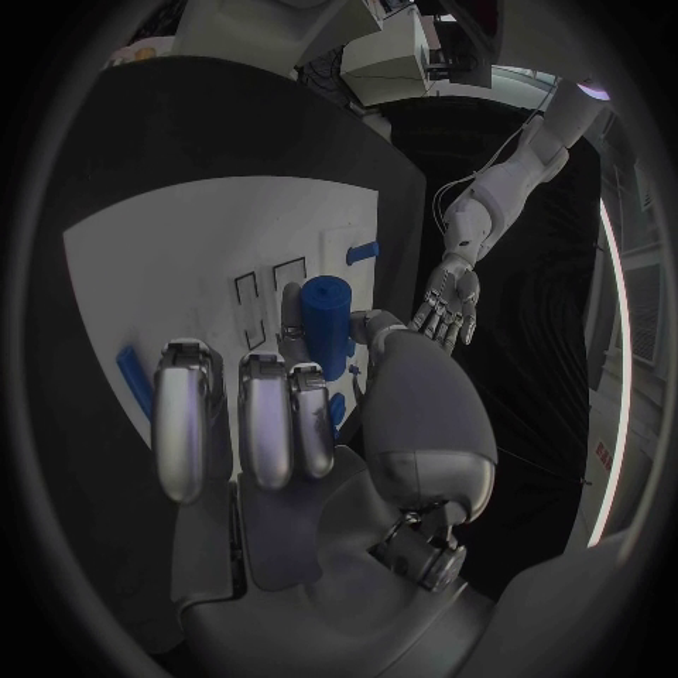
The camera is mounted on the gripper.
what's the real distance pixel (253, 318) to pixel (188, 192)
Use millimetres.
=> Around 102mm
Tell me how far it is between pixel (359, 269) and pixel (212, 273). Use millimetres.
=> Around 226mm
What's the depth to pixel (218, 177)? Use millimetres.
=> Around 115mm
